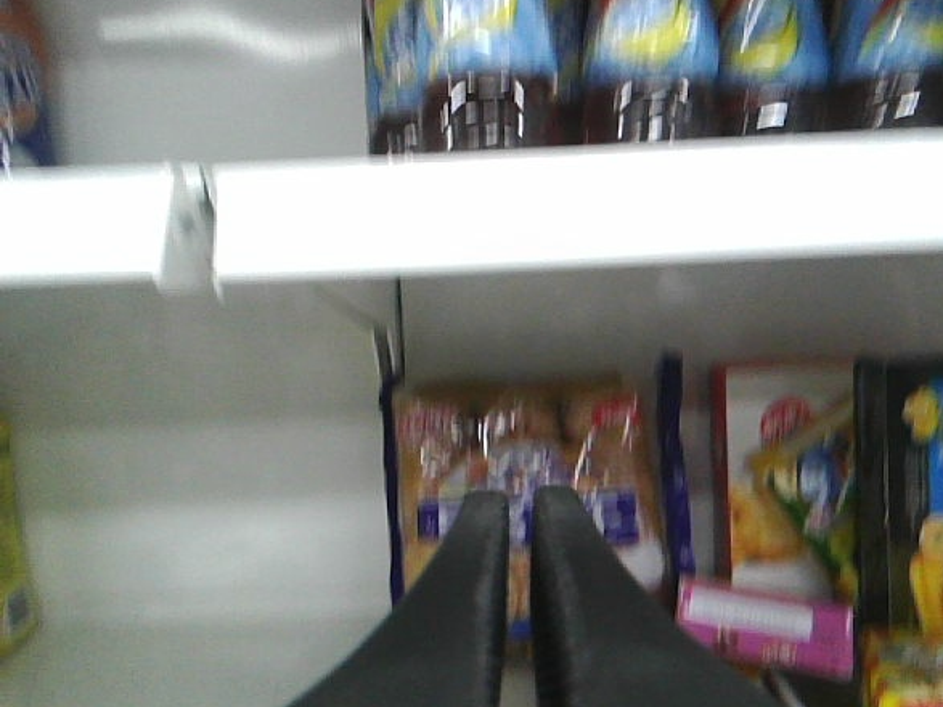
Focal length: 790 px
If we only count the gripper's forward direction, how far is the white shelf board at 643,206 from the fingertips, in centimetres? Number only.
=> 9.9
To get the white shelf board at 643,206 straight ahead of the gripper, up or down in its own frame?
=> up
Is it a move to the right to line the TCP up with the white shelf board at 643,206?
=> Yes.
